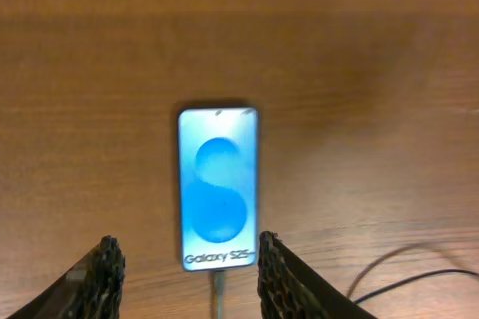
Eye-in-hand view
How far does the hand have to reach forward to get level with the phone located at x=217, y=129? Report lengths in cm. 20.1 cm.
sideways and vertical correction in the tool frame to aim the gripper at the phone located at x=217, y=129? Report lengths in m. 0.023 m right, 0.051 m down.
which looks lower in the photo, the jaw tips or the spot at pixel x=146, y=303 The spot at pixel x=146, y=303.
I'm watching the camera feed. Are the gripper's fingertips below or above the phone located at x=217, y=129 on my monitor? Below.
